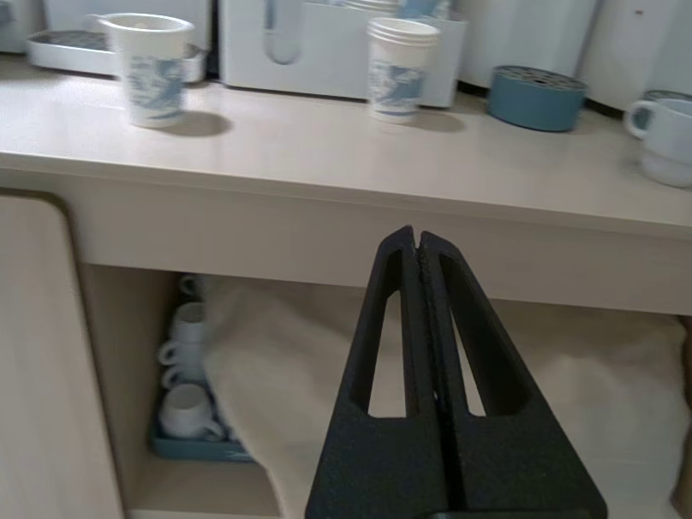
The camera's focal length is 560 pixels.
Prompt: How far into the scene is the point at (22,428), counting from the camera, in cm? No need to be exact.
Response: About 63 cm

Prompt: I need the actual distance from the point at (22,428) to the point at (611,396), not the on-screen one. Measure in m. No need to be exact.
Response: About 0.74 m

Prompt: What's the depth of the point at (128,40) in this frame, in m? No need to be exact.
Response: About 0.49 m

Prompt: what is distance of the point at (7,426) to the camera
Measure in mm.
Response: About 623 mm

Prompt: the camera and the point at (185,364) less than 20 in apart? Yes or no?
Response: No

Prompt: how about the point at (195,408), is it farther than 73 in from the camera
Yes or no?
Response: No

